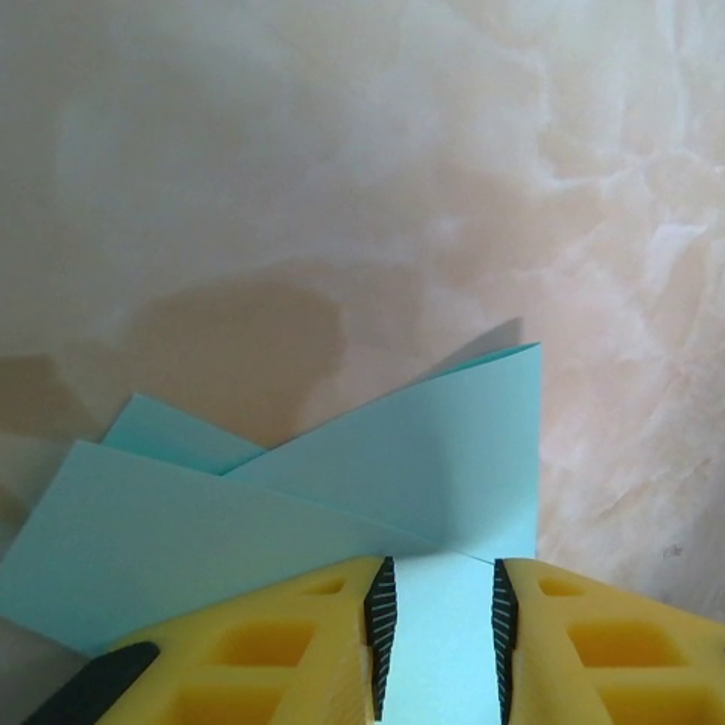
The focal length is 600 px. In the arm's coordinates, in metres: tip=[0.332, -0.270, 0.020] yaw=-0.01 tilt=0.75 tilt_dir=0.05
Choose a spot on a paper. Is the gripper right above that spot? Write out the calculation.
Paper: at (414, 453)
Spot straight below the gripper: (421, 569)
Offset right in the picture ~ 0.000 m
Offset up in the picture ~ 0.022 m
Picture right, in the arm's axes = (cos(yaw), sin(yaw)) = (cos(-0.01), sin(-0.01)) = (1.000, -0.010)
Picture up, in the arm's axes = (-sin(yaw), cos(yaw)) = (0.010, 1.000)
Move = offset right * picture right + offset up * picture up = 0.000 * (1.000, -0.010) + 0.022 * (0.010, 1.000) = (0.000, 0.022) m
New position = tip + move = (0.332, -0.270) + (0.000, 0.022) = (0.332, -0.248) m
Distance to move = sqrt(0.000**2 + 0.022**2) = 0.022 m
Lined up (within 0.02 m)? 0.022 >= 0.02, so no
